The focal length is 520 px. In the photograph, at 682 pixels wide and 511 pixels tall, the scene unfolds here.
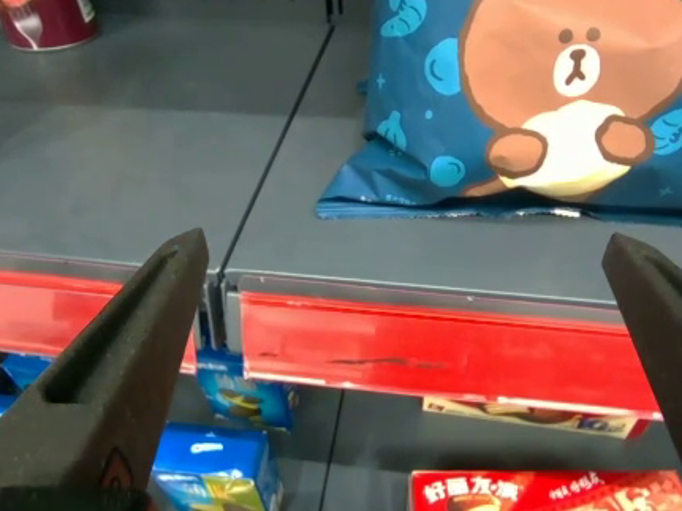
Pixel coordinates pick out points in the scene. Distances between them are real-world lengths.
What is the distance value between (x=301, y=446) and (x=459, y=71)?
49.8 cm

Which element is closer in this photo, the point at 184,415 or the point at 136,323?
the point at 136,323

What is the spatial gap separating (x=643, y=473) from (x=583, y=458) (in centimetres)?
11.9

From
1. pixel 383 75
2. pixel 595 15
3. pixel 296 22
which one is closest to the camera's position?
pixel 595 15

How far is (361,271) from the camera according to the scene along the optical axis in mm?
222

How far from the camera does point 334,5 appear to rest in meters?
0.410

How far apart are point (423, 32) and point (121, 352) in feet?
0.554

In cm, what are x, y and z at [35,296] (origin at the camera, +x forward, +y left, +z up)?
(24.4, 13.9, -1.9)

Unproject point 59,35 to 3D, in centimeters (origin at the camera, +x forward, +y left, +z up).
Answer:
(38.7, 20.3, 15.9)

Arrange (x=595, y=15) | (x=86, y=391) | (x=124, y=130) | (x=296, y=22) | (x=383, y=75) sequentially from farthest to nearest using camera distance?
(x=296, y=22)
(x=124, y=130)
(x=383, y=75)
(x=595, y=15)
(x=86, y=391)

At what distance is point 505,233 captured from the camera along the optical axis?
23.4 centimetres

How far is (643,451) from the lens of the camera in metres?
0.559

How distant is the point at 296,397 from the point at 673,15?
0.536 m

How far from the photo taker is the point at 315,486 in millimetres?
563

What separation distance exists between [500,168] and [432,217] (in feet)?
0.144

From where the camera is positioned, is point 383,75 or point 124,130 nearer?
point 383,75

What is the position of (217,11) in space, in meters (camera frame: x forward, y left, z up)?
(0.426, 0.099, 0.197)

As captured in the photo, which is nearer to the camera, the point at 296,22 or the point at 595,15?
the point at 595,15

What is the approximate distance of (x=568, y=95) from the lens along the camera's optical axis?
7.72 inches

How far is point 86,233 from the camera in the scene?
0.254 m

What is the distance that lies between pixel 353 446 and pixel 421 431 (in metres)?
0.081

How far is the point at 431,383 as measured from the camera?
22.4 cm

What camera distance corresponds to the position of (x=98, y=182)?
28.1 centimetres
